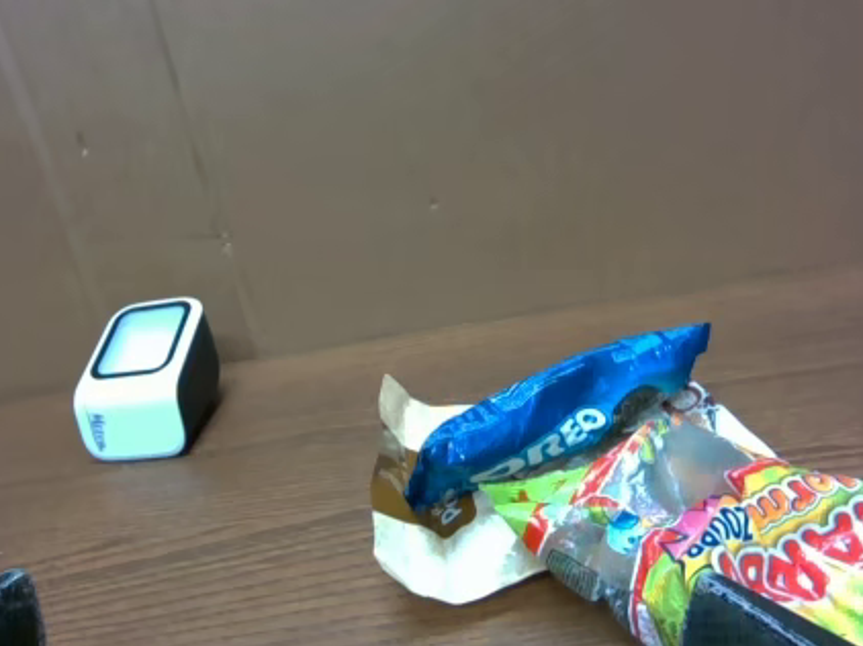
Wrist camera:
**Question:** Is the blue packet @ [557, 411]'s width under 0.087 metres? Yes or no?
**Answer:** Yes

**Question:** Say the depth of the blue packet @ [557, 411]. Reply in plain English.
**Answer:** Its depth is about 0.352 metres.

